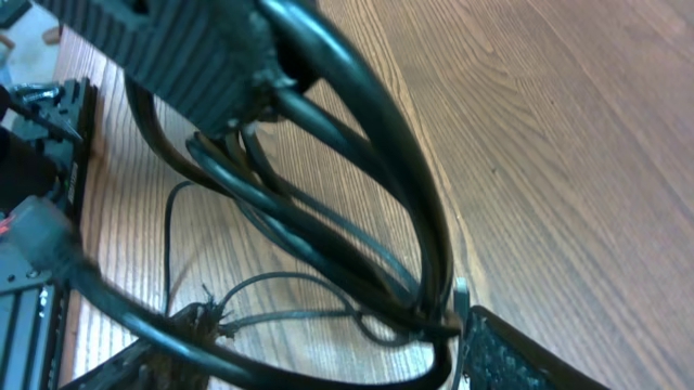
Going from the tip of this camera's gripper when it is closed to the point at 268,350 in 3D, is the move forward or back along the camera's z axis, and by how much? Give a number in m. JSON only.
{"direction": "forward", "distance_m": 0.194}

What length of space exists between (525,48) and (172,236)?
0.46m

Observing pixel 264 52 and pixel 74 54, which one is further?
pixel 74 54

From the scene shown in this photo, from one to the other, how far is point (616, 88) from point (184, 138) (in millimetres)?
495

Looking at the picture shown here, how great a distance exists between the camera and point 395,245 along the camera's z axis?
326mm

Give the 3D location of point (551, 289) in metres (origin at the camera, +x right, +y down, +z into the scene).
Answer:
(0.179, 0.083, 0.302)

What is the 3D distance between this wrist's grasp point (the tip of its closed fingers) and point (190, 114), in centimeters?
6.9

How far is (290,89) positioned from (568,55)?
0.50m

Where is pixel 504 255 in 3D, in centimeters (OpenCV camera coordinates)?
(14.5, 5.6, 31.7)

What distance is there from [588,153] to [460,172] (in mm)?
137

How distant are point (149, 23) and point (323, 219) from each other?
0.30 m

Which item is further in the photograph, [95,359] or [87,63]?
[87,63]

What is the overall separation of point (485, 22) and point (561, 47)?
0.10m

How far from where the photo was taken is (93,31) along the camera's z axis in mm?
46

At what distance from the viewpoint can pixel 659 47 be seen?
1.402ft

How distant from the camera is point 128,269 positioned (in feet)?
1.07

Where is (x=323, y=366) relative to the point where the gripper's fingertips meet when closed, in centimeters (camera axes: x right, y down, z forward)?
(-1.6, 10.5, 18.7)

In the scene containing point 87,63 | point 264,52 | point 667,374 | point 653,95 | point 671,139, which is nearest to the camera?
point 264,52

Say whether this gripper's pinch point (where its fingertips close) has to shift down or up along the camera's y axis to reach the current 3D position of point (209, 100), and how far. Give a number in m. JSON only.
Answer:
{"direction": "up", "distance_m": 0.047}

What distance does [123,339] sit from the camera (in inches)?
11.71

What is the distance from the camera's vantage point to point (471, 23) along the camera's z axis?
460mm

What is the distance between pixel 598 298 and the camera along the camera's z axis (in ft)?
0.97

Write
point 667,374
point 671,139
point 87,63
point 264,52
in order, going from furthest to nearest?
point 87,63 > point 671,139 > point 667,374 > point 264,52

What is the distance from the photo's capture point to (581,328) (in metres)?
0.29

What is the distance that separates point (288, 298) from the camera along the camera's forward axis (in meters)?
0.31

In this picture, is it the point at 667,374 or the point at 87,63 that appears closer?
the point at 667,374

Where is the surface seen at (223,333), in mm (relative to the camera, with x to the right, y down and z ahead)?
(-102, 119, 297)
